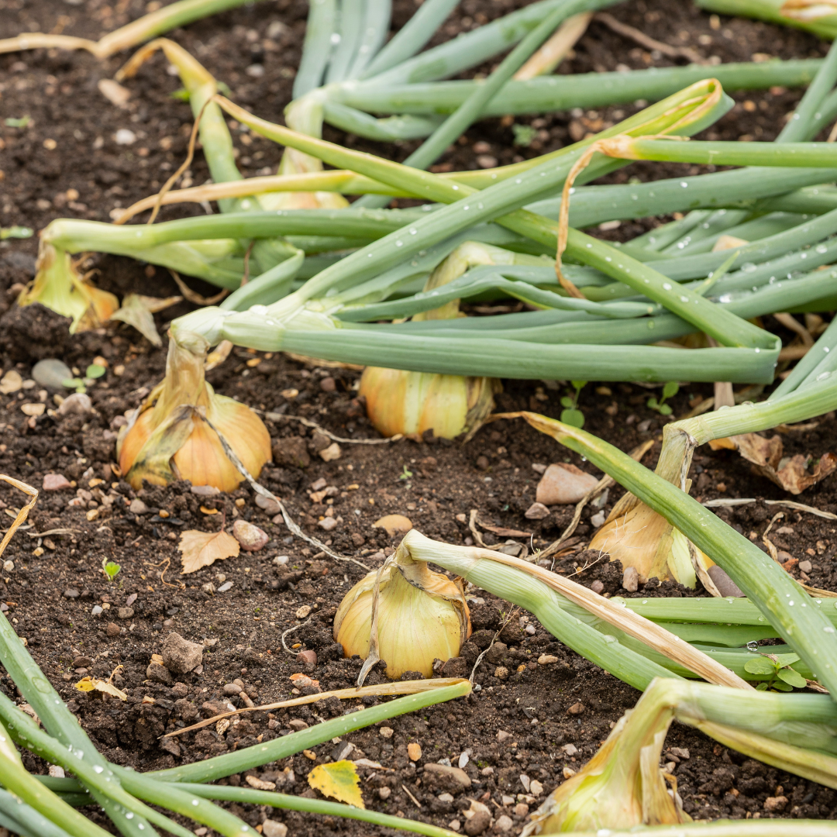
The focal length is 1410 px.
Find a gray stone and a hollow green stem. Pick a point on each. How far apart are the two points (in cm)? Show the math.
Gray stone: pixel (563, 484), depth ≈ 74.1 cm
Hollow green stem: pixel (304, 738), depth ≈ 57.2 cm
Offset in the image plane ≈ 15.5 cm
Depth offset = 74.1 − 57.2 = 16.9 cm
Distance = √(offset in the image plane² + depth offset²) = √(15.5² + 16.9²) = 22.9 cm
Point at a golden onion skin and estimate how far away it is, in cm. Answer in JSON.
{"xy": [188, 430], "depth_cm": 73.1}
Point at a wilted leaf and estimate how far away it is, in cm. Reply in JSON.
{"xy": [143, 314], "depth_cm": 84.8}
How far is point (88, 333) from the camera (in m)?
0.837
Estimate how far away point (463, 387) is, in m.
0.761
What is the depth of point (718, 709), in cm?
54.3
